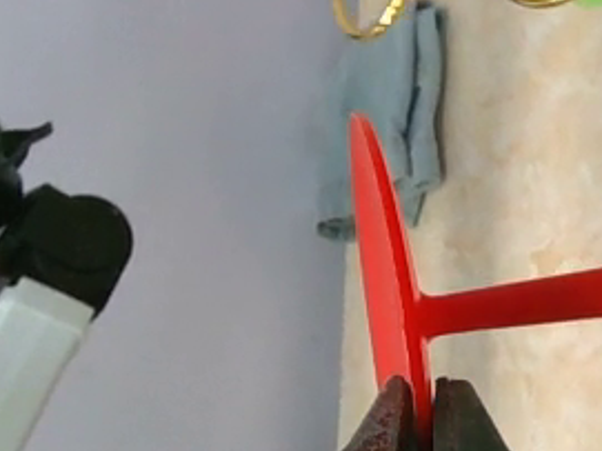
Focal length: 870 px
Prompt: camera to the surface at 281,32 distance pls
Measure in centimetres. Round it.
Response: 103 cm

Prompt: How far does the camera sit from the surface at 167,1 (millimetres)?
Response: 976 mm

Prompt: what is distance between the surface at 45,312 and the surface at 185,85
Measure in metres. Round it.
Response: 0.48 m

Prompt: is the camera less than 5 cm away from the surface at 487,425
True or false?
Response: false

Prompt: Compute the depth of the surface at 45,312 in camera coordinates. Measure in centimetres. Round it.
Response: 54 cm

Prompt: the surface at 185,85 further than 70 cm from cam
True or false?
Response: true

